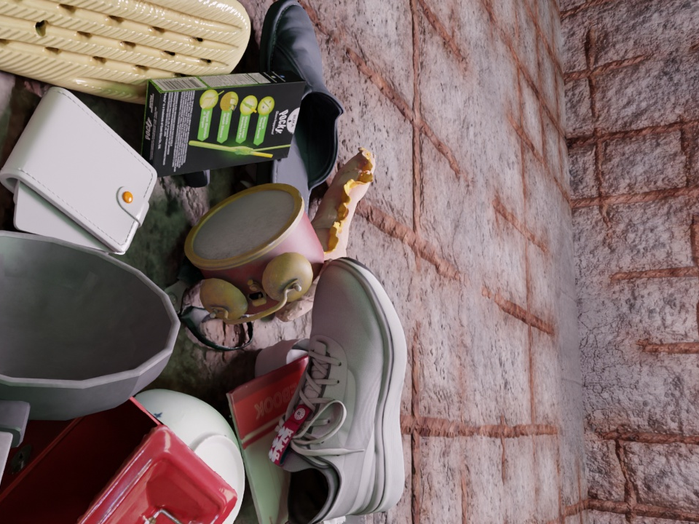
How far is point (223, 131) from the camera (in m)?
0.590
